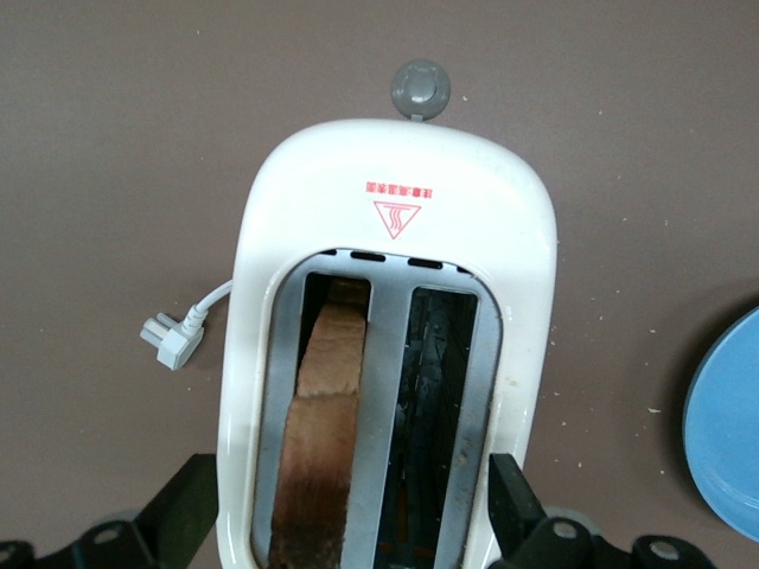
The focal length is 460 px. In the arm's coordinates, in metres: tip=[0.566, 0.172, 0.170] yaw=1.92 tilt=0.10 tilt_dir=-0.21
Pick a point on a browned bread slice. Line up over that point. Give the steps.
Browned bread slice: pixel (321, 455)
Where the gripper would land: (354, 463)
Offset right in the image ≈ -0.002 m
Offset up in the image ≈ 0.026 m
Image right, in the arm's axes = (cos(yaw), sin(yaw)) = (cos(1.92), sin(1.92)) = (-0.342, 0.940)
Image up, in the arm's axes = (-sin(yaw), cos(yaw)) = (-0.940, -0.342)
Move = offset right · image right + offset up · image up = -0.002 · (-0.342, 0.940) + 0.026 · (-0.940, -0.342) = (-0.024, -0.011) m
New position = tip + move = (0.566, 0.172) + (-0.024, -0.011) = (0.542, 0.161) m
Distance to move = √((-0.024)² + (-0.011)²) = 0.026 m
Lined up before moving (within 0.02 m)? 0.026 ≥ 0.02, so no
